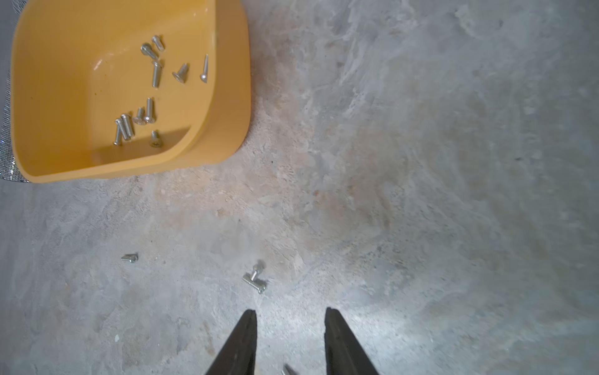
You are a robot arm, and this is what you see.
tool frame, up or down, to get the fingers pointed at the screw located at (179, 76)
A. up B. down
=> A. up
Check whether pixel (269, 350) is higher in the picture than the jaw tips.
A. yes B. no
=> B. no
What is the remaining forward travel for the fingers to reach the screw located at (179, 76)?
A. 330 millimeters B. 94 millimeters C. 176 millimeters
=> C. 176 millimeters
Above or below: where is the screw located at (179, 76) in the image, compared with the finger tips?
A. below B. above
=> B. above
